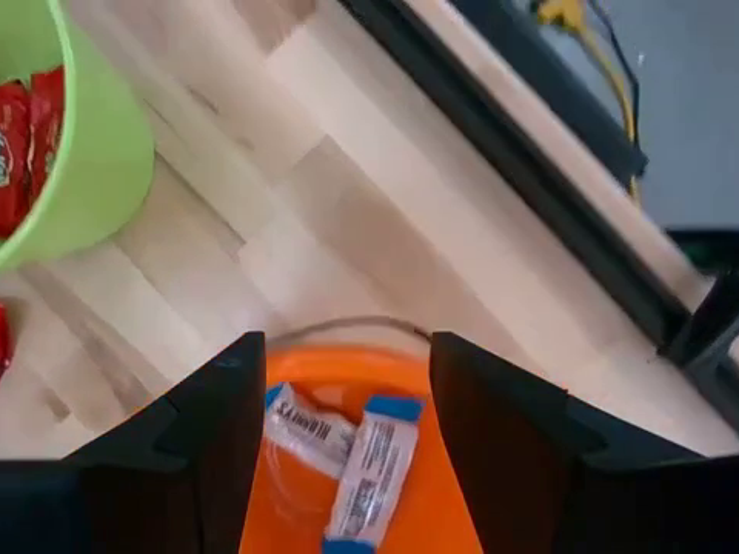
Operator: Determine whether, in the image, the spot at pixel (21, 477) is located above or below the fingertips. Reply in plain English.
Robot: In the image, the spot at pixel (21, 477) is below the fingertips.
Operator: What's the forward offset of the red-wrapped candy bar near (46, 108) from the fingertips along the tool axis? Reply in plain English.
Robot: The red-wrapped candy bar near (46, 108) is 19 centimetres ahead.
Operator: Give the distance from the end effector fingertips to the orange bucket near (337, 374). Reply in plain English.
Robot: Around 16 centimetres, I'd say.
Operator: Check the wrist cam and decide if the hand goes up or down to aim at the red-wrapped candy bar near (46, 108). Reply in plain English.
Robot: Nudge it up.
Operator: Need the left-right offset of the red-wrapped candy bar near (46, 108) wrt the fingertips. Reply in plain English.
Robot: About 15 centimetres to the left.
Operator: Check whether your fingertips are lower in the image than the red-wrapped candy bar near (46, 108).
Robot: Yes.
